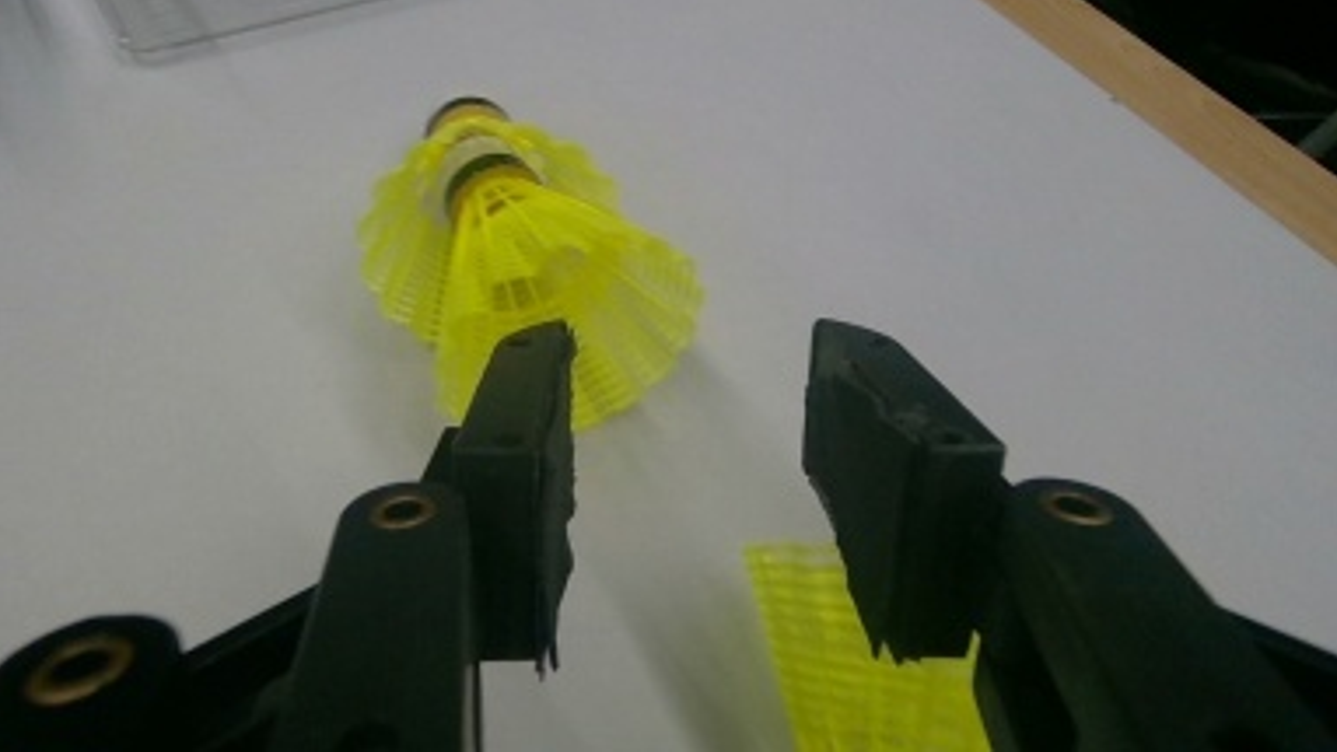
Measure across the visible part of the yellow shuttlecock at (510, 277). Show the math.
Actual span ~ 8.9 cm
Edge pixels: (399, 162), (632, 403)
Apparent span = sqrt((632 - 399)**2 + (403 - 162)**2) = 335 px
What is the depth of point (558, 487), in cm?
8.4
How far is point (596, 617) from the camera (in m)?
0.172
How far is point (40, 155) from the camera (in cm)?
22.0
